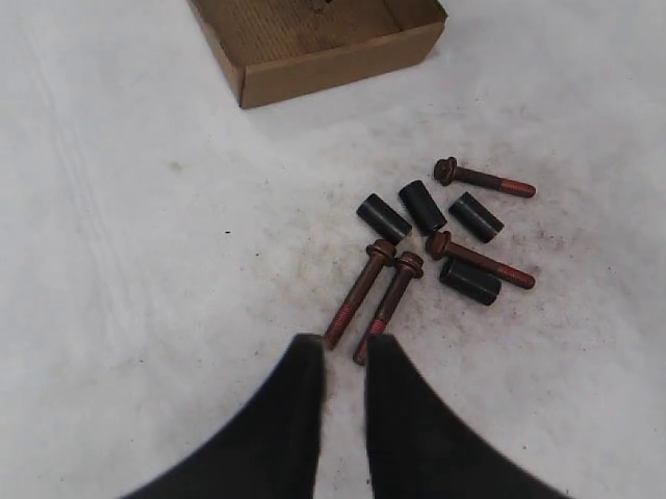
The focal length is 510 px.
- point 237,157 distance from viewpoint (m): 0.33
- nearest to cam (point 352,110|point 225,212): point 225,212
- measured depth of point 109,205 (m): 0.30
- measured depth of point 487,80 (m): 0.40
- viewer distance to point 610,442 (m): 0.31
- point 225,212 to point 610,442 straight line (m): 0.27
